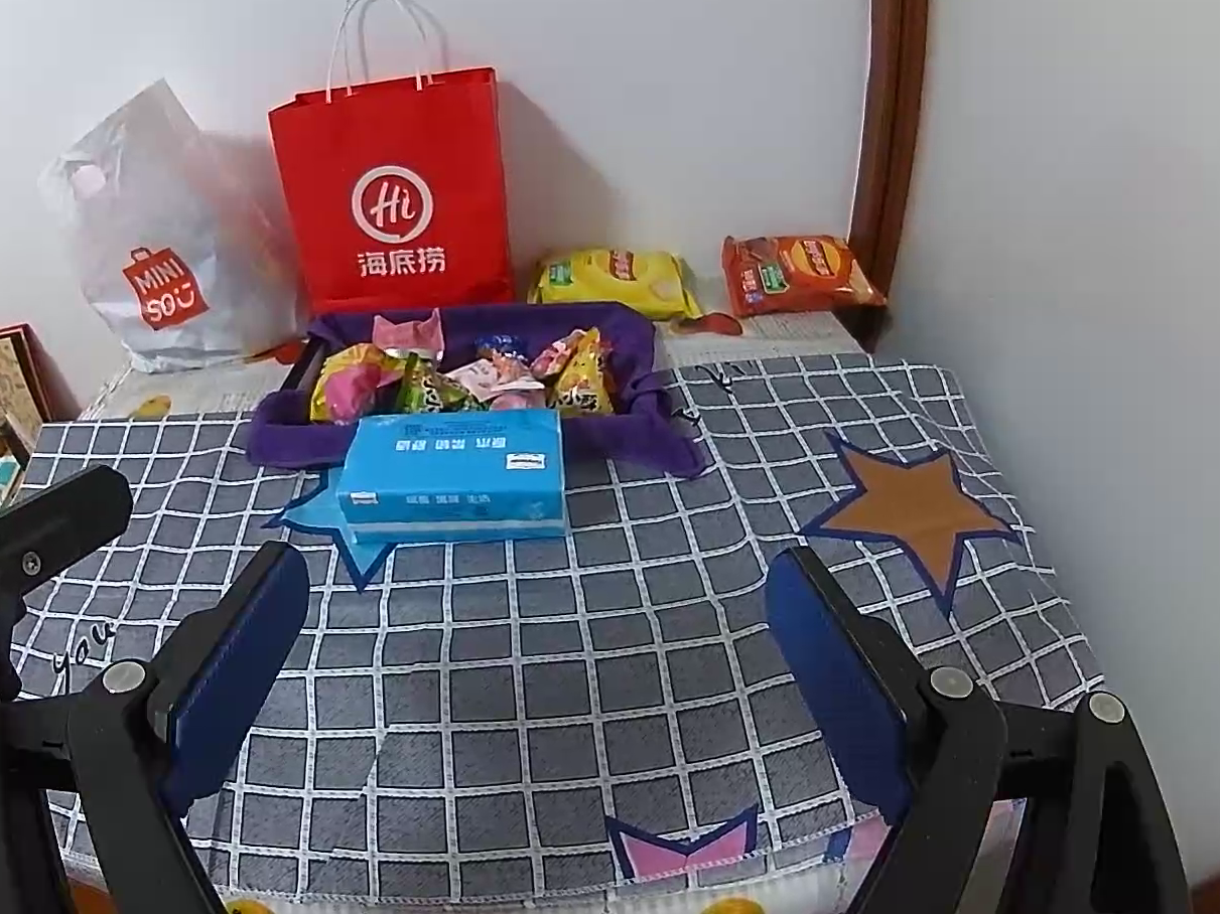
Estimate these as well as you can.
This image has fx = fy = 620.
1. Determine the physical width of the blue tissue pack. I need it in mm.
92mm.
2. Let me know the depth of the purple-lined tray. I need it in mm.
485mm.
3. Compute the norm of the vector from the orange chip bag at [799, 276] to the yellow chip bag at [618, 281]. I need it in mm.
221mm.
